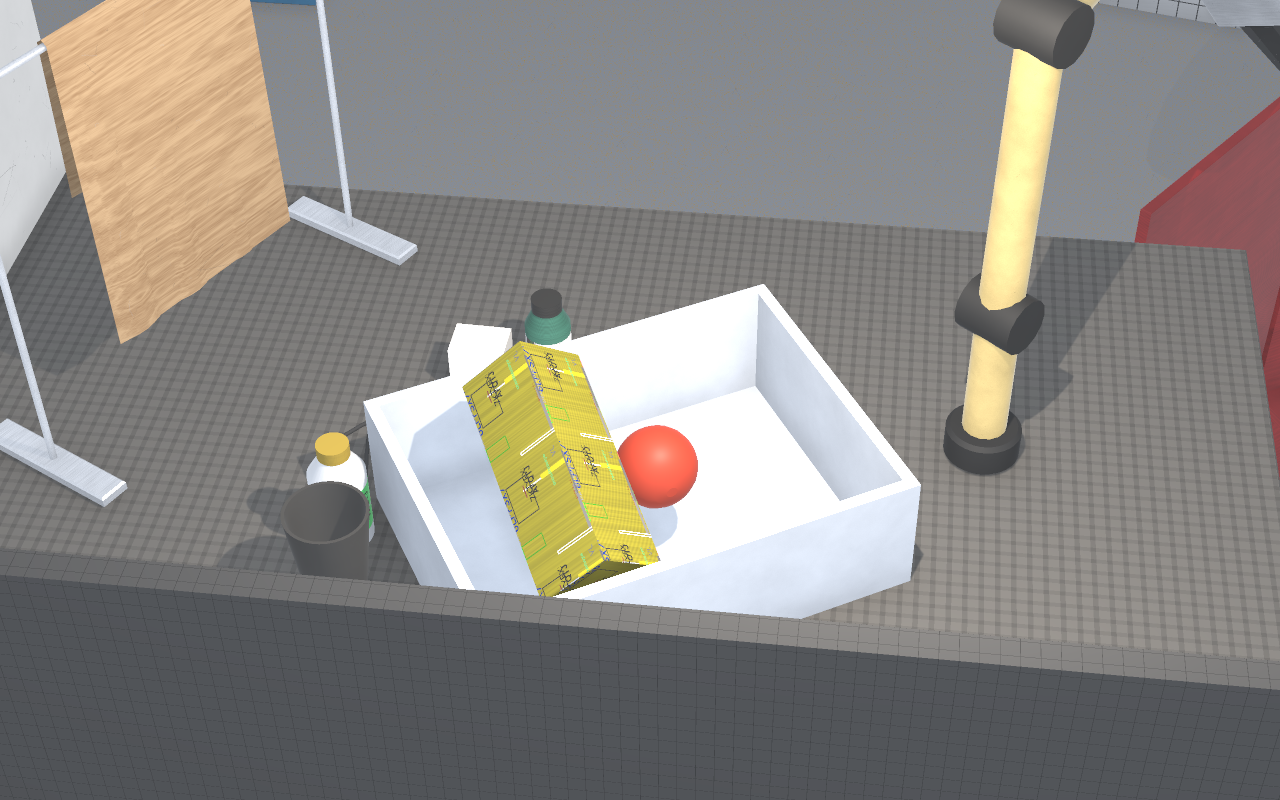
the cup near 328,522 further than 300 cm from cam
Answer in JSON.
Answer:
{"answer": false}
Please report the distance between the lens and the spot at pixel 1087,610. Answer in centimetres. Answer in JSON.
Answer:
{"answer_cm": 179}
What's the range from the camera to the box near 558,469? Answer in centimetres. Answer in JSON.
Answer:
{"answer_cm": 169}
Guess how far the spot at pixel 749,220 is from the lens. Answer in centimetres. Answer in JSON.
Answer:
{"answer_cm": 221}
what is distance of the spot at pixel 1065,785 to the camera
Answer in centimetres. Answer in JSON.
Answer:
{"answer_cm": 115}
What's the camera depth reading for the spot at pixel 104,455? Answer in centimetres. Answer in JSON.
Answer:
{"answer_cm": 195}
